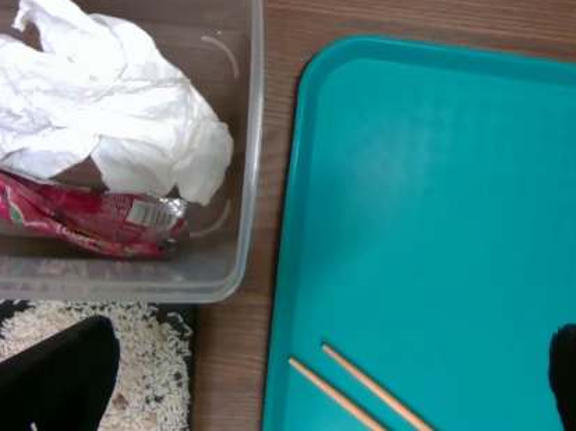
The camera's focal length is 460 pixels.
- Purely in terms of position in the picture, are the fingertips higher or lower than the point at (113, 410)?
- Higher.
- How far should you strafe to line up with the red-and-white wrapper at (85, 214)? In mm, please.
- Left by 170 millimetres.
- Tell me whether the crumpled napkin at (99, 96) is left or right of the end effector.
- Left.
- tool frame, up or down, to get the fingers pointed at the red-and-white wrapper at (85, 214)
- Down.
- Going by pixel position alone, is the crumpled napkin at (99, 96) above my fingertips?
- Yes.
